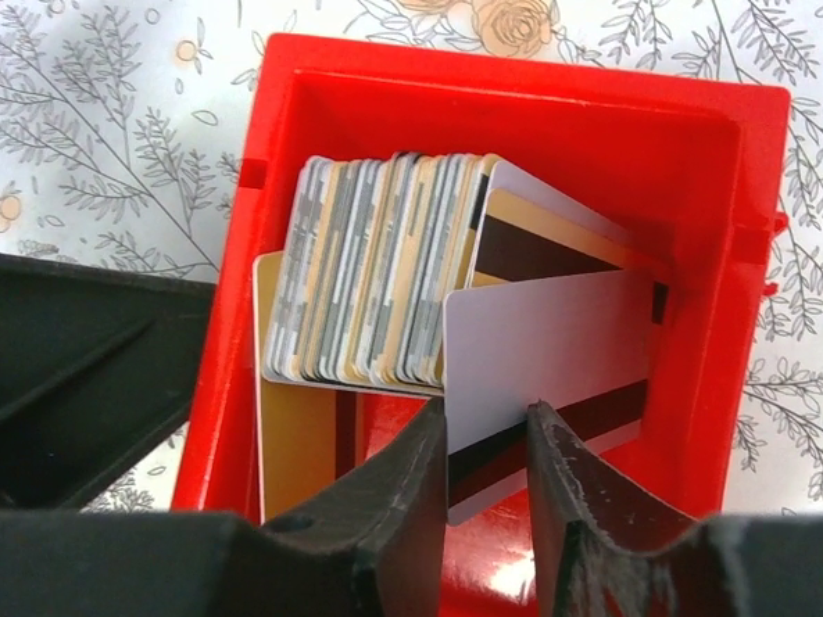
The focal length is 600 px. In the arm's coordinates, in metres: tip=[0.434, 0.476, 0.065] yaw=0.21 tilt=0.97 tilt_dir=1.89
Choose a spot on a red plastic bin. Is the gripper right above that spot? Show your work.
Red plastic bin: at (659, 146)
Going straight down, the gripper lands at: (488, 413)
Offset right in the picture ≈ 0.042 m
Offset up in the picture ≈ 0.062 m
Picture right, in the arm's axes = (cos(yaw), sin(yaw)) = (cos(0.21), sin(0.21)) = (0.978, 0.208)
Picture up, in the arm's axes = (-sin(yaw), cos(yaw)) = (-0.208, 0.978)
Move = offset right × picture right + offset up × picture up = 0.042 × (0.978, 0.208) + 0.062 × (-0.208, 0.978) = (0.028, 0.069) m
New position = tip + move = (0.434, 0.476) + (0.028, 0.069) = (0.462, 0.545) m
Length of the move = √(0.028² + 0.069²) = 0.074 m
Lined up (within 0.02 m)? 0.074 ≥ 0.02, so no
